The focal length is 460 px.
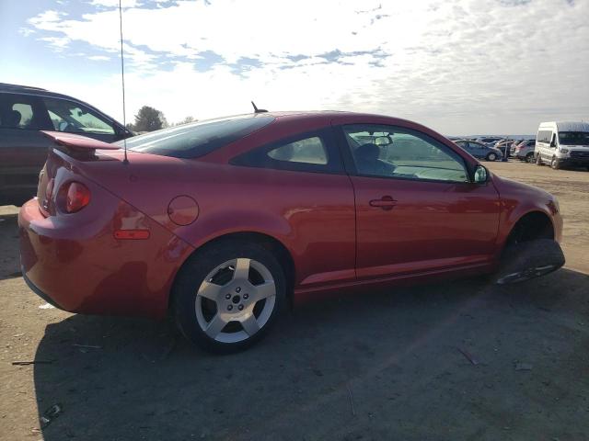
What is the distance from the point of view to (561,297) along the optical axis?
13.3 ft

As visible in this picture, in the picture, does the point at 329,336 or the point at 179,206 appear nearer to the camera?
the point at 179,206

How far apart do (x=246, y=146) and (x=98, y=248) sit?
1096 millimetres

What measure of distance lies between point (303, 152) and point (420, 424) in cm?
182

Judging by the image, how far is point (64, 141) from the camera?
8.74 feet

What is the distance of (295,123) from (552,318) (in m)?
2.52

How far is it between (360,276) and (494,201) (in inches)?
56.8

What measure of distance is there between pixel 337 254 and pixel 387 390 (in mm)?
982

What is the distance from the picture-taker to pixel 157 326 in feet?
10.8

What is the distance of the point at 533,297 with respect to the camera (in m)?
4.07

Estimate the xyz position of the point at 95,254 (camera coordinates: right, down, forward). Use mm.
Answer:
(-1088, 183, 2514)

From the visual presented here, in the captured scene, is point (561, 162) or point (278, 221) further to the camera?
point (561, 162)

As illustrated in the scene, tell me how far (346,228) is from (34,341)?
7.26 ft

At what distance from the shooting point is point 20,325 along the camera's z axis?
129 inches

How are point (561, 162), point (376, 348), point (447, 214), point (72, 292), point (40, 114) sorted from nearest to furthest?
point (72, 292) < point (376, 348) < point (447, 214) < point (40, 114) < point (561, 162)

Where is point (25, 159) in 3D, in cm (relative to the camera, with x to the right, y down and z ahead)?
(-357, -81, 611)

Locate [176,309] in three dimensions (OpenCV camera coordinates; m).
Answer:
(-0.70, 0.53, 2.73)

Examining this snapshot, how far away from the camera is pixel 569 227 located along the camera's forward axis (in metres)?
7.27

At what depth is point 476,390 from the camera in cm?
259

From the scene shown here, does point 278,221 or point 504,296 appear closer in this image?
point 278,221

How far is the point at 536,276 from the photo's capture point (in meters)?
3.97

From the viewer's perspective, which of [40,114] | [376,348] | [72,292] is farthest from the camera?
[40,114]

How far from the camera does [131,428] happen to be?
2.21 m
